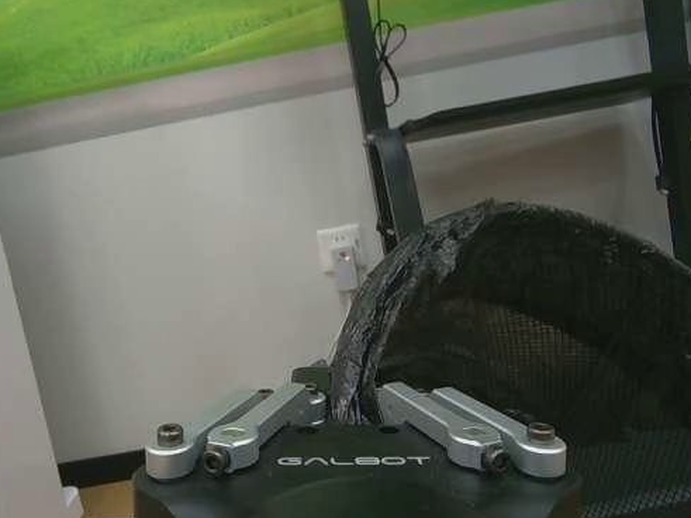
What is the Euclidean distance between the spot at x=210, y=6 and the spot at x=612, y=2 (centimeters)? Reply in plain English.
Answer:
The straight-line distance between the spot at x=210, y=6 and the spot at x=612, y=2 is 74.4 cm.
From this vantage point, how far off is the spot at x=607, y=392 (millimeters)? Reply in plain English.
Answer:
The camera is separated from the spot at x=607, y=392 by 294 mm.
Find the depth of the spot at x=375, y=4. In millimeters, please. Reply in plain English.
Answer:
The camera sees the spot at x=375, y=4 at a depth of 1017 mm.
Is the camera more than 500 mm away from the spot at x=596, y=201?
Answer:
yes
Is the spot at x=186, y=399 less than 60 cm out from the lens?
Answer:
no
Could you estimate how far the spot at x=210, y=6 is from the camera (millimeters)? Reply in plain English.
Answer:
The estimated depth of the spot at x=210, y=6 from the camera is 995 mm.
